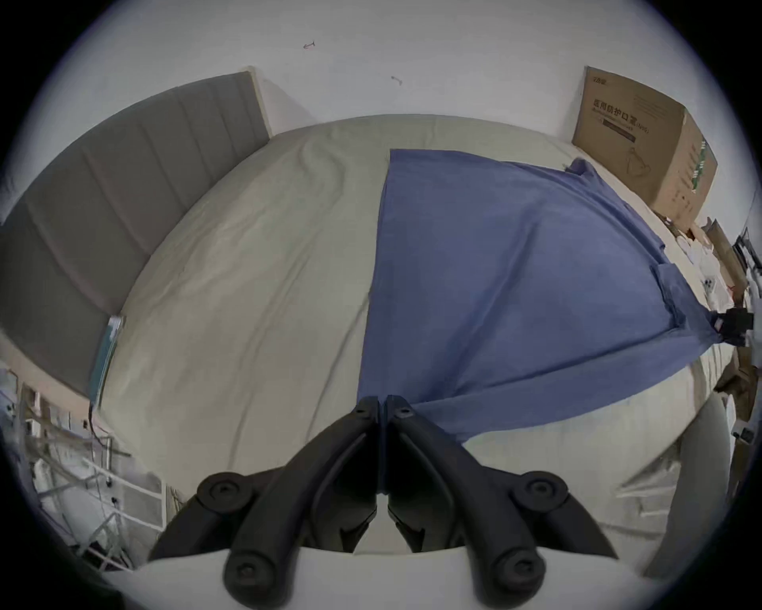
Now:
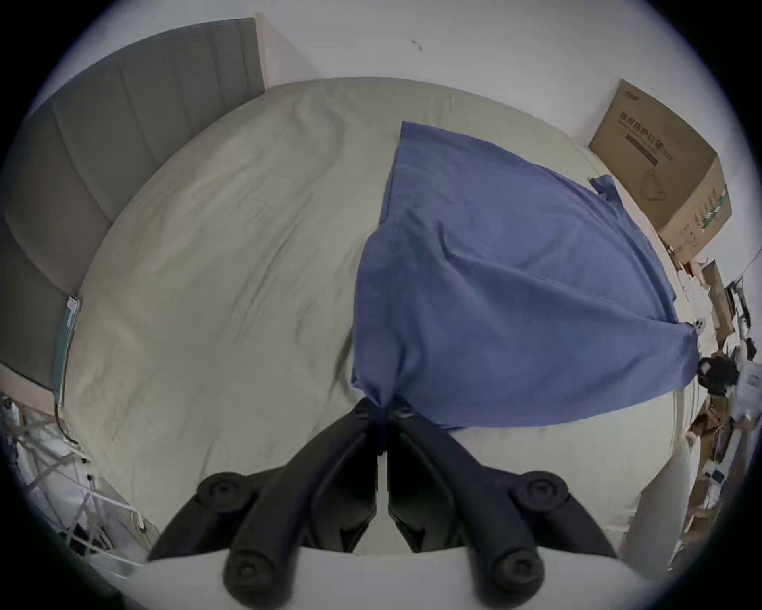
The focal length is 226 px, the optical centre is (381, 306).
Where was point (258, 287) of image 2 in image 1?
[291, 294]
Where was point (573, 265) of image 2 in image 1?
[552, 242]
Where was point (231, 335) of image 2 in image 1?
[272, 330]
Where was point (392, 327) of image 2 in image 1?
[398, 308]
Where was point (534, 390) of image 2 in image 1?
[529, 344]
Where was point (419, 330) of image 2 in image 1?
[420, 307]
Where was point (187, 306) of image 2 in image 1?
[232, 316]
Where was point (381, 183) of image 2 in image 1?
[380, 208]
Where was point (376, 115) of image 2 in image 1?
[369, 152]
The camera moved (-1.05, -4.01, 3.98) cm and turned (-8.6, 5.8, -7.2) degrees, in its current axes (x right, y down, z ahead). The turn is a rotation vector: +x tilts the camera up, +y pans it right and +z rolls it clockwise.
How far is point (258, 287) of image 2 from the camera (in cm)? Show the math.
Same point in image 1: (291, 294)
Lens distortion: too large to triangulate
Estimated depth ≈ 15.8 cm
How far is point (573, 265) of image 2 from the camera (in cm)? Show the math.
Same point in image 1: (552, 242)
Lens distortion: too large to triangulate
Estimated depth ≈ 17.9 cm
